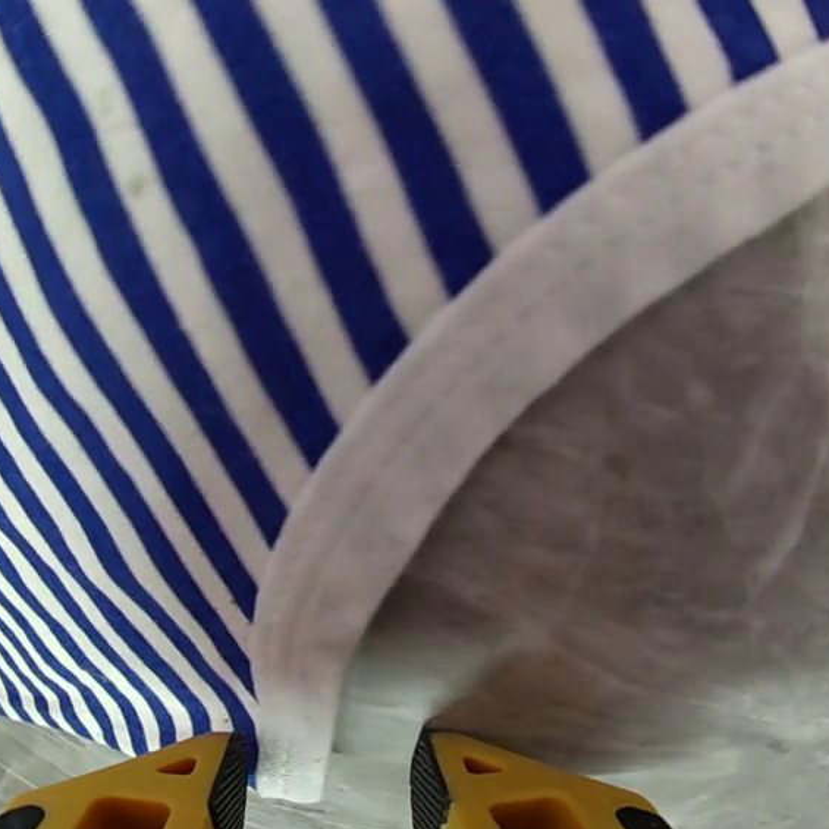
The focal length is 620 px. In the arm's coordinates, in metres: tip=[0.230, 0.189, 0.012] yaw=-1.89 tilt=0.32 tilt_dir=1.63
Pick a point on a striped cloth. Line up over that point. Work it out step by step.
Striped cloth: pixel (78, 267)
Going straight down, the gripper lands at: (339, 756)
Error right in the picture ≈ -0.029 m
Error up in the picture ≈ 0.074 m
Picture right, in the arm's axes = (cos(yaw), sin(yaw)) = (cos(-1.89), sin(-1.89)) = (-0.314, -0.949)
Picture up, in the arm's axes = (-sin(yaw), cos(yaw)) = (0.949, -0.314)
Move = error right · picture right + error up · picture up = -0.029 · (-0.314, -0.949) + 0.074 · (0.949, -0.314) = (0.079, 0.004) m
New position = tip + move = (0.230, 0.189) + (0.079, 0.004) = (0.309, 0.193) m
Distance to move = √(0.079² + 0.004²) = 0.079 m
Lined up already (within 0.02 m)? 0.079 ≥ 0.02, so no
